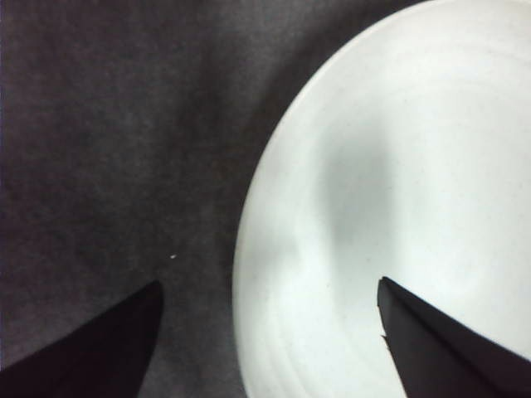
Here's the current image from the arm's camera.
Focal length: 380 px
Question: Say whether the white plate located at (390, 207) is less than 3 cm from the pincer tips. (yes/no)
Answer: No

